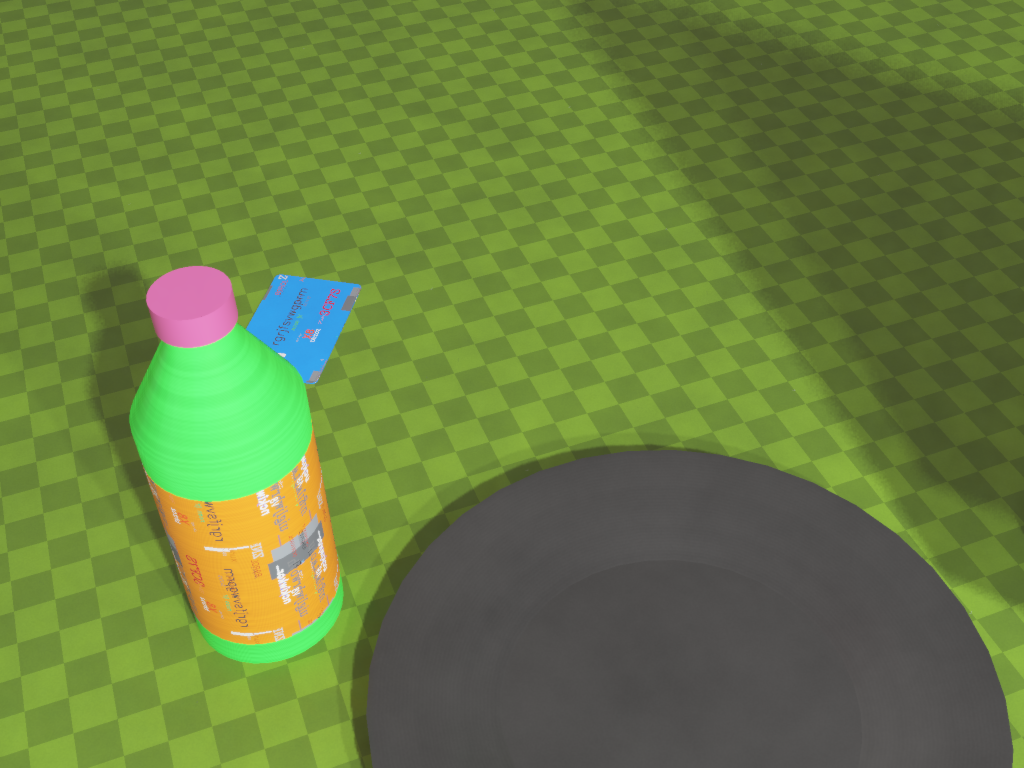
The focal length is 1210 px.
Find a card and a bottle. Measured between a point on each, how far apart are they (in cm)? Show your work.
Card: pixel (304, 320), depth ≈ 69.7 cm
Bottle: pixel (235, 474), depth ≈ 44.9 cm
Gap in the image plane ≈ 7.2 cm
Depth gap = 69.7 − 44.9 = 24.8 cm
Total distance = √(gap in the image plane² + depth gap²) = √(7.2² + 24.8²) = 25.8 cm
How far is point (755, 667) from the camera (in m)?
0.52
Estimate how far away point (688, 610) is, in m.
0.55
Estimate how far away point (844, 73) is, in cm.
88.7
